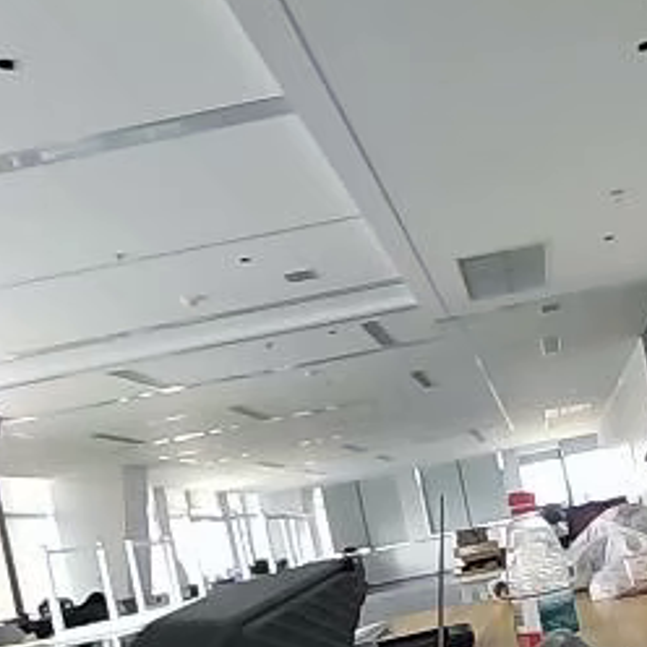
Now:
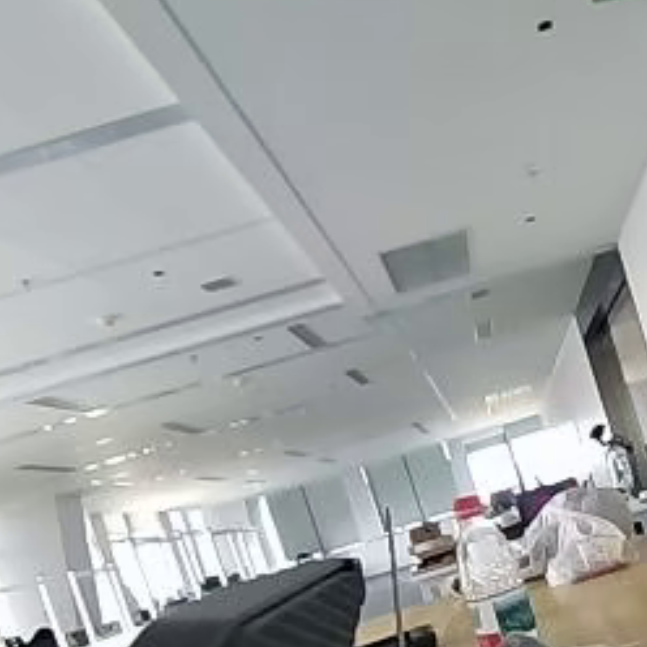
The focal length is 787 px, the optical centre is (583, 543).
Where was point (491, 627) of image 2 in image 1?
[534, 626]
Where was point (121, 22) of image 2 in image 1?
[237, 14]
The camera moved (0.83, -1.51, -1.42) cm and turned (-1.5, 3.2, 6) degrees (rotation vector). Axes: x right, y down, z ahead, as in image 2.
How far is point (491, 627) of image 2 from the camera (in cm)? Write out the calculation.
Same point in image 1: (534, 626)
Lens distortion: small
Without the rotation = (534, 626) rotated by (1.5, -3.2, -6) degrees = (498, 613)
Parallax in y = 613 - 627 = -14 px
Pixels from centre = 613 - 543 = 70 px
Depth = (focal length · move down - pixels from centre · move ahead) / parallax = (787 · (-1.51) - 70 · (-1.42)) / (-14) = (-1188.37 - (-99.4)) / (-14) = -1088.97 / (-14) = 77.8 cm
